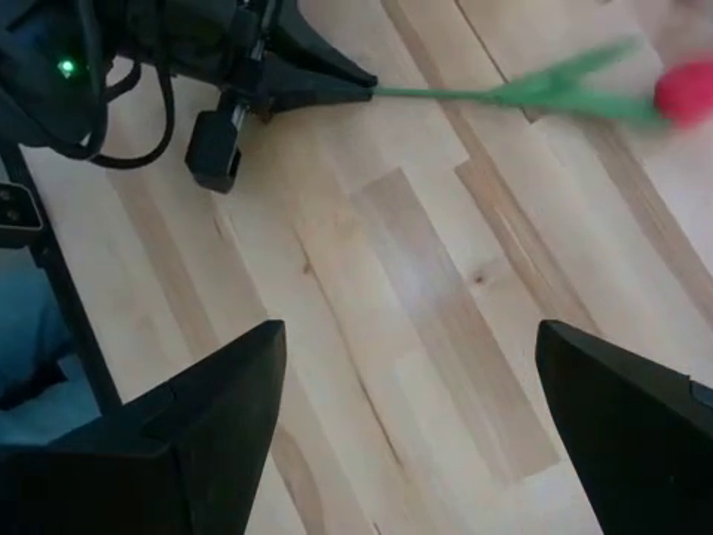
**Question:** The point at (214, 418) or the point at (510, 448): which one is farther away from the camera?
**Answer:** the point at (510, 448)

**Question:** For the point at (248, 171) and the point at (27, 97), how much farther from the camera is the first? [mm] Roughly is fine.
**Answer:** 119 millimetres

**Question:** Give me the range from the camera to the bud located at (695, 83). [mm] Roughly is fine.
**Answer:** 279 millimetres

